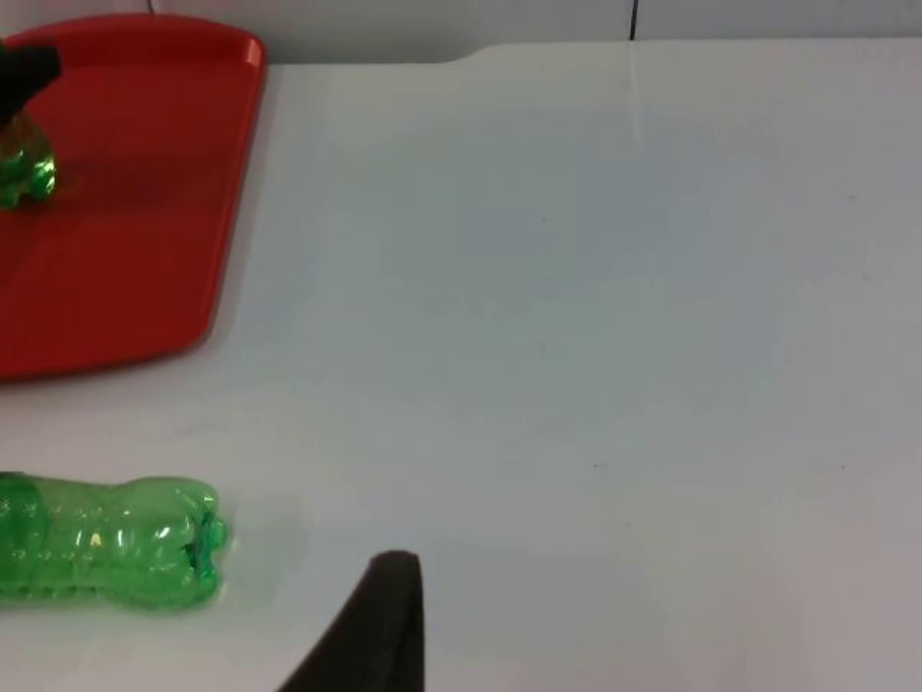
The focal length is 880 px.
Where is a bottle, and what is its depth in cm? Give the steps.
Location: (133, 544)
Edge pixels: (111, 599), (114, 485)
Size in the image = sqrt((114 - 111)^2 + (599 - 485)^2) = 114 px
Physical size: about 5.2 cm
Distance from the camera = focal length * physical size / size in the image = 880 * 5.2 / 114 = 40.1 cm
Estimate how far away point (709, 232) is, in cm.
56.9
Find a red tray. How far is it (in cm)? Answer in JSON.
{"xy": [110, 267], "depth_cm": 57.2}
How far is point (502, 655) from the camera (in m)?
0.40
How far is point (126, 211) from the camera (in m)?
0.61
